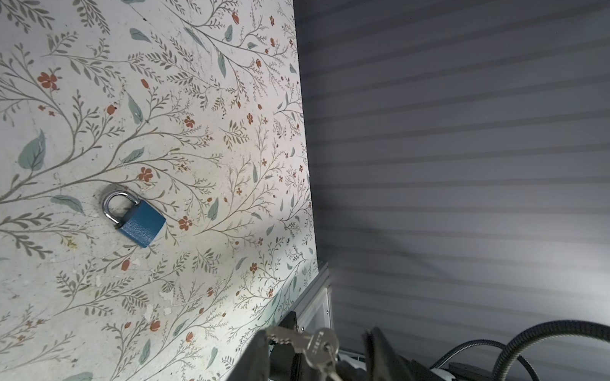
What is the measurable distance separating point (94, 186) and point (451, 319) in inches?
29.24

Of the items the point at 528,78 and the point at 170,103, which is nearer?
the point at 170,103

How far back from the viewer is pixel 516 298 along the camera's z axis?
1.794ft

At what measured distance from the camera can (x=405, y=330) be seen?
679 millimetres

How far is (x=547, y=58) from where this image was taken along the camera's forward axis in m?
0.464

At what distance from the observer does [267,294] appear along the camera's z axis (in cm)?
49.9

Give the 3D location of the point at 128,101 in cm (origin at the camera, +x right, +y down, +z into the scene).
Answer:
(-19.0, -8.9, 28.8)

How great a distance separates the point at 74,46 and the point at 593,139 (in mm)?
771

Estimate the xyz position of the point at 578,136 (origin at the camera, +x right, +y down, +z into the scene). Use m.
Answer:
(0.513, -0.094, 0.460)

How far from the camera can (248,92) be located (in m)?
0.462

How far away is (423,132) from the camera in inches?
22.85

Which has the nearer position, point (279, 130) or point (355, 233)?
point (279, 130)

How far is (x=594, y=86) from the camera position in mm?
440

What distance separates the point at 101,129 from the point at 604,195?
79.0cm

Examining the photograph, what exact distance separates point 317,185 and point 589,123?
1.860 feet

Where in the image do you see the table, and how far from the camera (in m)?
(69, 86), 0.245 m

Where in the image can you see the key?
[317,346]

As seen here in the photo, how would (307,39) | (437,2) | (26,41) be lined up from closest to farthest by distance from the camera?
1. (26,41)
2. (437,2)
3. (307,39)

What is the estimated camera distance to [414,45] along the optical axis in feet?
1.840

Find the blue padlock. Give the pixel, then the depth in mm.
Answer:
(136,221), 278 mm
